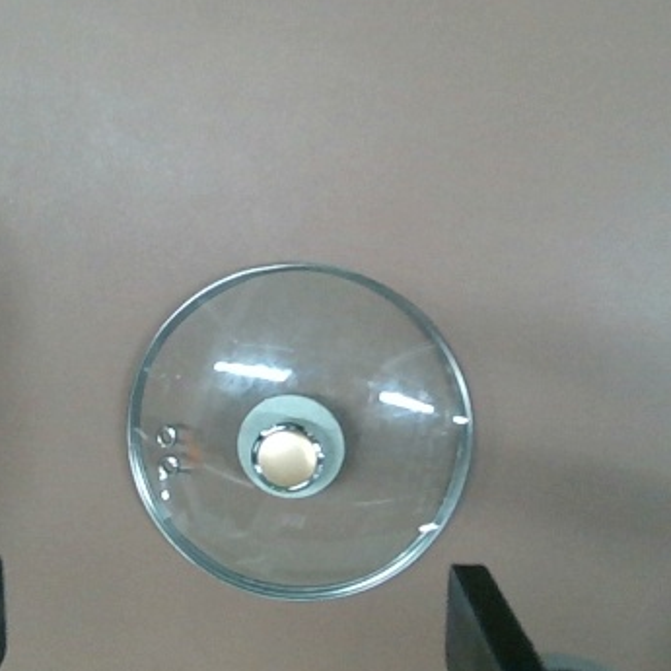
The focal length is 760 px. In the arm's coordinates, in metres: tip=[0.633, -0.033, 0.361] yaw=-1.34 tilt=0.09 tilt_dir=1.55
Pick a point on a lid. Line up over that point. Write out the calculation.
Lid: at (300, 407)
Spot straight below the gripper: (308, 374)
Gap right in the picture: about -0.004 m
Gap up in the picture: about -0.017 m
Picture right, in the arm's axes = (cos(yaw), sin(yaw)) = (cos(-1.34), sin(-1.34)) = (0.229, -0.973)
Picture up, in the arm's axes = (-sin(yaw), cos(yaw)) = (0.973, 0.229)
Move = gap right * picture right + gap up * picture up = -0.004 * (0.229, -0.973) + (-0.017) * (0.973, 0.229) = (-0.017, 0.000) m
Goal = tip + move = (0.633, -0.033) + (-0.017, 0.000) = (0.616, -0.033) m
Length of the move = sqrt((-0.017)^2 + 0.000^2) = 0.017 m
Lined up before the move (within 0.02 m)? 0.017 < 0.02, so yes
